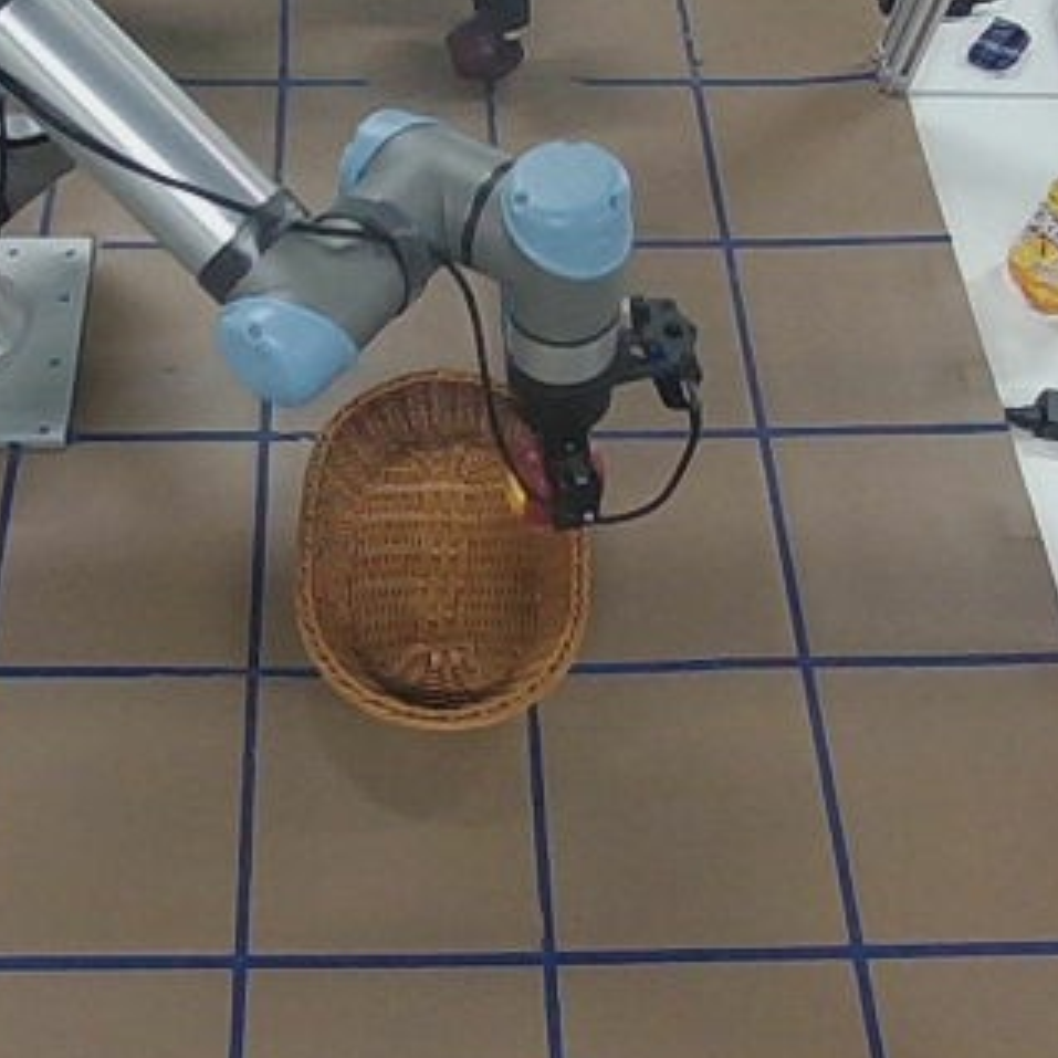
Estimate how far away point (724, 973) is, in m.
0.94
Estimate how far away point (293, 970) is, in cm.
94.1
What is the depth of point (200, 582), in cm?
110.5
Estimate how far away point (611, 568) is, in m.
1.11
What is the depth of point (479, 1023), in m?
0.92
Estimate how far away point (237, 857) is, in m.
0.98
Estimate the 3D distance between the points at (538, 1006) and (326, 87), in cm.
100.5
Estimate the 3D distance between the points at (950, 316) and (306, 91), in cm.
74.3
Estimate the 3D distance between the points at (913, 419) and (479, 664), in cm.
50.4
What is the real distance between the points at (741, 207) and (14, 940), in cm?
101.3
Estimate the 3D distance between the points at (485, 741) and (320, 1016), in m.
0.25
